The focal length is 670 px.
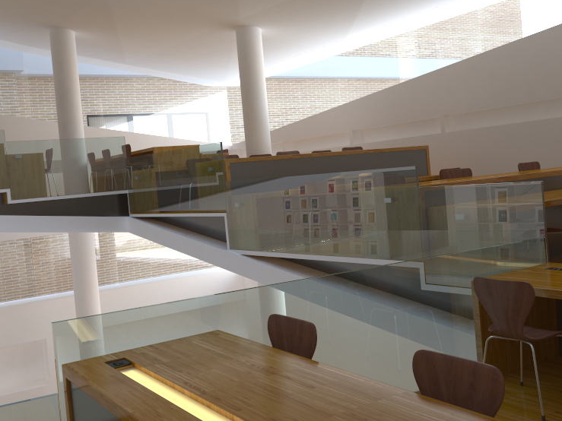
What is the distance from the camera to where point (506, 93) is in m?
9.01

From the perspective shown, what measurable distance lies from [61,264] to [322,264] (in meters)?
8.59

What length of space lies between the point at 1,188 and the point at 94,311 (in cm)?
389

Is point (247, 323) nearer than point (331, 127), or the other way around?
point (247, 323)

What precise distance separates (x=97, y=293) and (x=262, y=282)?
19.4 feet

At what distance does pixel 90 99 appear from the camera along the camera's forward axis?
1409 cm

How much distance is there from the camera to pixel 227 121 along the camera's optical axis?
15.8 metres

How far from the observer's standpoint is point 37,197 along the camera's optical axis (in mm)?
8974

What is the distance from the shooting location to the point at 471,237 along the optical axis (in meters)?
4.97

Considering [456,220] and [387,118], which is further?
[387,118]

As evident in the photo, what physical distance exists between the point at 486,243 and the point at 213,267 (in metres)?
11.2

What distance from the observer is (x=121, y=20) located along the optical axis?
10885 millimetres

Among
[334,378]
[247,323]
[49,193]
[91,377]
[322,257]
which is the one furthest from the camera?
[49,193]

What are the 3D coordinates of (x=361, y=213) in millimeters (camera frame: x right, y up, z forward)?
(703, -22, 5872)

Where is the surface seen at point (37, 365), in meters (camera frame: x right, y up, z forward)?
(-4.90, -3.13, 13.70)

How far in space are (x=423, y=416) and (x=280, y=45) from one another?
1088 centimetres

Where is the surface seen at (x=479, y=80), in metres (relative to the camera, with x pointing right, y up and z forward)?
(2.78, 1.83, 9.37)

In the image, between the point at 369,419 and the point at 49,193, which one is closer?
the point at 369,419

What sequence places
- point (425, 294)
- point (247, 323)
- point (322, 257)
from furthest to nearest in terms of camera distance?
point (322, 257) > point (425, 294) > point (247, 323)

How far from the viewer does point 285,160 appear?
805cm

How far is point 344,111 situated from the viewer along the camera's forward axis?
1198cm

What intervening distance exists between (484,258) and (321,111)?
28.9ft

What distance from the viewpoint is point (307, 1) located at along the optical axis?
377 inches
